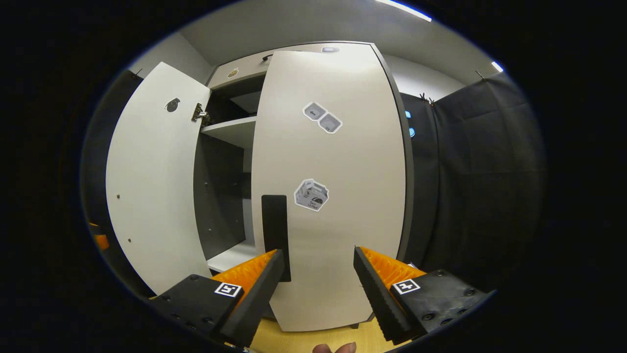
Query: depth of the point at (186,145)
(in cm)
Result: 28.9 cm
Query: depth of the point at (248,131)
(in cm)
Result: 40.7 cm
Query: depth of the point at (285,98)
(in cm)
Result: 24.6 cm
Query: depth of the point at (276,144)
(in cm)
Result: 24.4 cm
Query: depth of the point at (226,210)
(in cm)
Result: 49.0 cm
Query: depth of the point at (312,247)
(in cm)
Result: 24.2 cm
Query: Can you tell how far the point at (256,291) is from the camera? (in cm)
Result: 6.9 cm
